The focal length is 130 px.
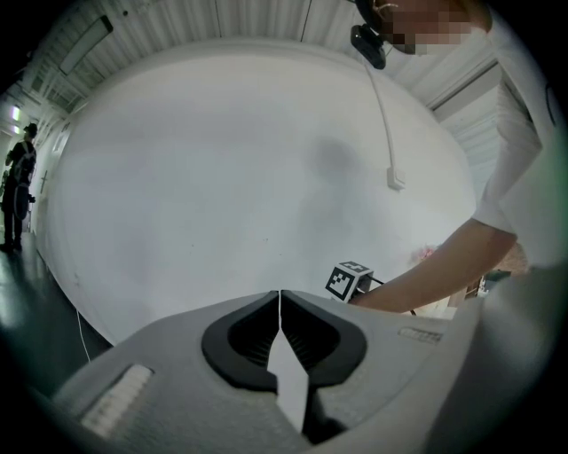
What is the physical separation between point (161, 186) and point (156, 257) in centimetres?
26.6

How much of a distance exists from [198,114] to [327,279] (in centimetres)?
85.1

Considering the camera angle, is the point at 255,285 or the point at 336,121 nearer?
the point at 255,285

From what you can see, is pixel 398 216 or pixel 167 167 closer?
pixel 167 167

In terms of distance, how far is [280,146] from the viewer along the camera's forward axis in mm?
453

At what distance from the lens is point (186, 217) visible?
40.5 centimetres

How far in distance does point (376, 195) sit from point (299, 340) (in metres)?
0.60

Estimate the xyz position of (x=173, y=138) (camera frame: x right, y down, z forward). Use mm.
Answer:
(-444, -359, 411)

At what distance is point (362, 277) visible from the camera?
0.714ft

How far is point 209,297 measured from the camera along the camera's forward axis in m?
0.40

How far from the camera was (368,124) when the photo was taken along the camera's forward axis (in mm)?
511

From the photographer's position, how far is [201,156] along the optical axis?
0.42m

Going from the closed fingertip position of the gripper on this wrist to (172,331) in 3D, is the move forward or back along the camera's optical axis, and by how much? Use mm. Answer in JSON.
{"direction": "back", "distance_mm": 65}

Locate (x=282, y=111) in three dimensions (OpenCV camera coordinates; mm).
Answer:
(10, -479, 465)

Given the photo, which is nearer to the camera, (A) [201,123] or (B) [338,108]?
(A) [201,123]

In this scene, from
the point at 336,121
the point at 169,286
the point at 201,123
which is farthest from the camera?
the point at 336,121

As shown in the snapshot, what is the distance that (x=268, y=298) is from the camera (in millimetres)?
93

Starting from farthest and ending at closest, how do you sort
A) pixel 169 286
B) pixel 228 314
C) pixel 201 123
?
pixel 201 123, pixel 169 286, pixel 228 314

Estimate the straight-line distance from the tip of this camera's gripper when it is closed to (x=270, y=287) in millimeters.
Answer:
349

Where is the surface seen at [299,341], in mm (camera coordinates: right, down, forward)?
(14, 85, 78)

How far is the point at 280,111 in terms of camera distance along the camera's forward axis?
0.46 m

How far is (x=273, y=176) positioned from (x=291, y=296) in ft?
1.36

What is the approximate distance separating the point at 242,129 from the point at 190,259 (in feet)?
1.69

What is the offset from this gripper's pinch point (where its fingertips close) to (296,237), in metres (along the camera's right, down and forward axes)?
(0.047, -0.013, 0.330)

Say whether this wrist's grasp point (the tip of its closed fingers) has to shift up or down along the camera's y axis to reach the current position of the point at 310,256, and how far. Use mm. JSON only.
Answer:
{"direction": "down", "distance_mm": 54}

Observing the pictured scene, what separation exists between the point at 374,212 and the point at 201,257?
0.66 metres

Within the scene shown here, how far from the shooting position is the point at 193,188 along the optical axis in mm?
413
